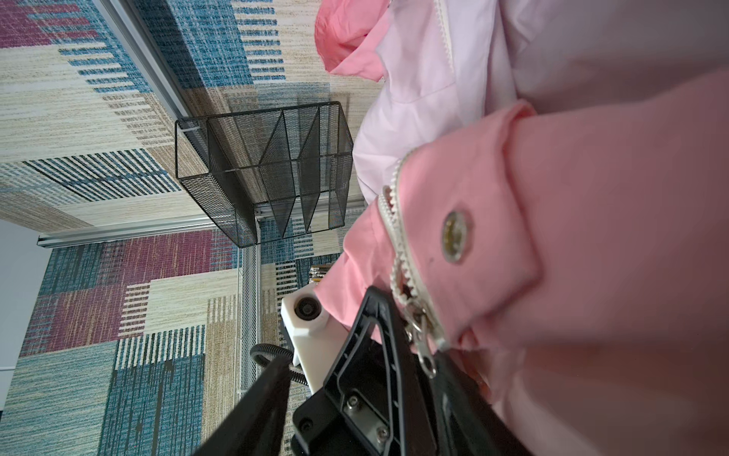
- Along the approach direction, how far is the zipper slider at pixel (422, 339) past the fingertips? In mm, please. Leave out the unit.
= 20
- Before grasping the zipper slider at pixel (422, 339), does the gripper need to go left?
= no
